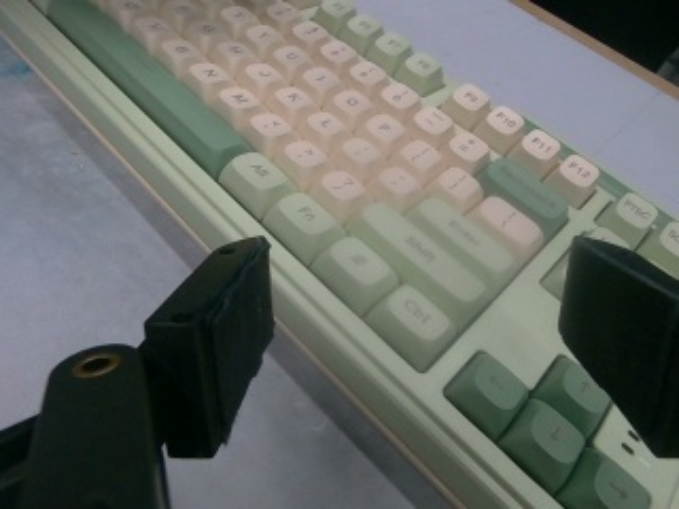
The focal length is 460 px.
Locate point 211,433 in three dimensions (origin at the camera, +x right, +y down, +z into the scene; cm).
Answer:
(-1.9, 2.7, 7.1)

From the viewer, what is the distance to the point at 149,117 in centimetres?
17.7

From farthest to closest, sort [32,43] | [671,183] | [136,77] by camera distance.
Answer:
[671,183] > [32,43] > [136,77]

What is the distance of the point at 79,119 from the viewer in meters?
0.197

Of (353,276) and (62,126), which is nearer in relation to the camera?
(353,276)

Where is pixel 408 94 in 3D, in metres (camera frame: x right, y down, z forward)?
(0.030, -0.069, 0.195)

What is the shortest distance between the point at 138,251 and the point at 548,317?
0.138 m

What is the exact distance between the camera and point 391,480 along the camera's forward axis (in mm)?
129

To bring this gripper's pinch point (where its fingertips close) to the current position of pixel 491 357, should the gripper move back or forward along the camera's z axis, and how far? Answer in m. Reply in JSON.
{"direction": "forward", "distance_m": 0.019}

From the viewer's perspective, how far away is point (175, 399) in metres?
0.071

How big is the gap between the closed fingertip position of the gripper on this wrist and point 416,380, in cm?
3.2

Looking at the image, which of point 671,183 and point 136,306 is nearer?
point 136,306

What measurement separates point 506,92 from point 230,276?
27.0 cm

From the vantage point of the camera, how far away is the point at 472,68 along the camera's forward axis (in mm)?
304

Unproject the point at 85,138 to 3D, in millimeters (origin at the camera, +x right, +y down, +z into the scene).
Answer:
(-100, -46, 191)

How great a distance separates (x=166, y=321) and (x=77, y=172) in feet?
0.450

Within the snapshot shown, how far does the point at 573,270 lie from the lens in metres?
0.092

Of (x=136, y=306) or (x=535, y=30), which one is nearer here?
(x=136, y=306)

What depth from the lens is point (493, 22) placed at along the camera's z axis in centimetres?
36.6

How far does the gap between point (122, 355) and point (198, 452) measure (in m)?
0.019

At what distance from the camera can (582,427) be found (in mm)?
120

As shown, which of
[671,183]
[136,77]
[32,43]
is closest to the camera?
[136,77]

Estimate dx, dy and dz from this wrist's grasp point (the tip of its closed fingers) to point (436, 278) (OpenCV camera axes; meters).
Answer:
(0.011, 0.001, 0.028)

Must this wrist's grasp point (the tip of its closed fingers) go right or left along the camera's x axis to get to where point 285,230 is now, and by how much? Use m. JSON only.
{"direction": "left", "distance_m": 0.036}

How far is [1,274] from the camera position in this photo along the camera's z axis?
14.8 cm

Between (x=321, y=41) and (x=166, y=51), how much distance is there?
67mm

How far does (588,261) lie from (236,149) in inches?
4.71
